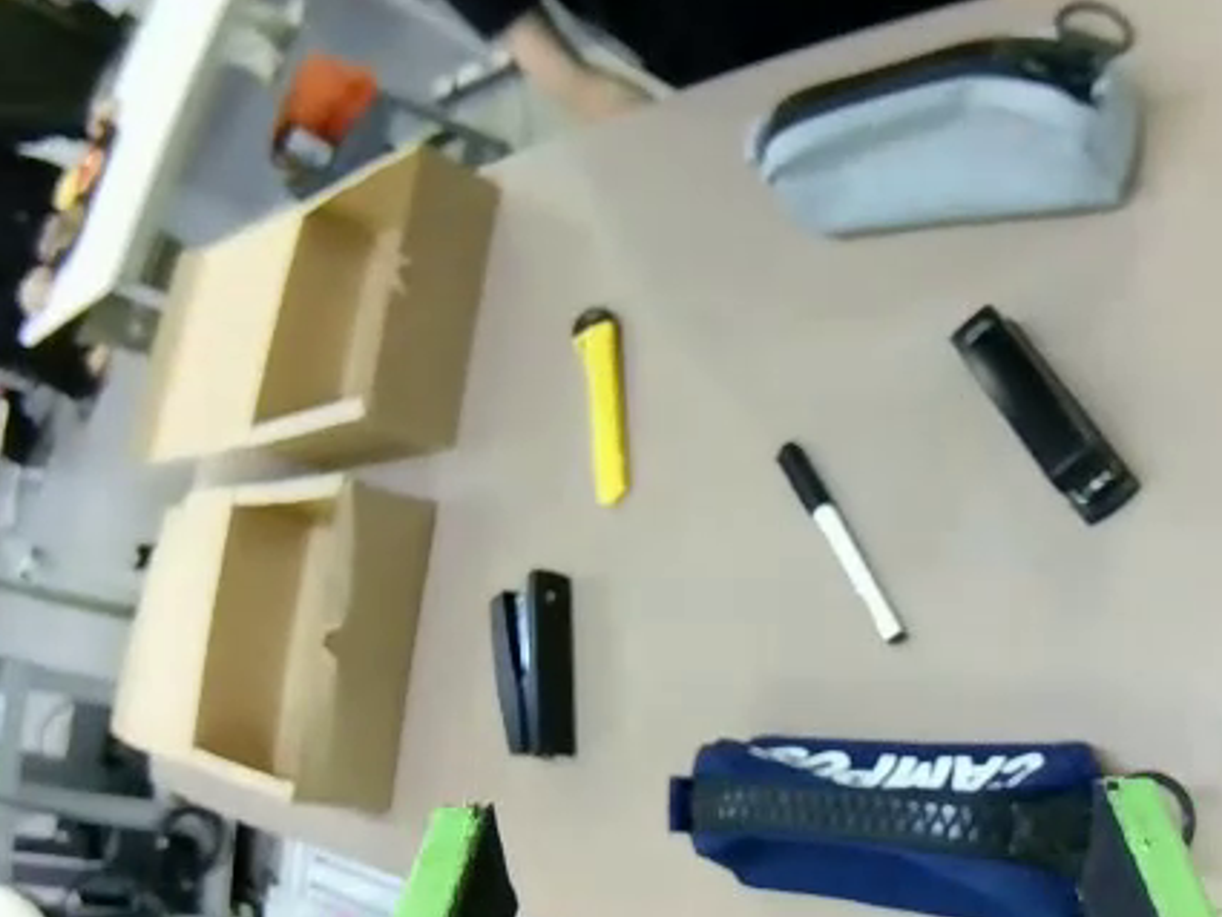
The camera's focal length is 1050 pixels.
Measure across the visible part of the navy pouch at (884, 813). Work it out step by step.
Real size ~ 8.2 cm
Edges: (883, 907), (886, 743)
Apparent size = sqrt((886 - 883)**2 + (907 - 743)**2) = 164 px
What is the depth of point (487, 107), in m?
2.628
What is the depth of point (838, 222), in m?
0.600
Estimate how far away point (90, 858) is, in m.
2.621
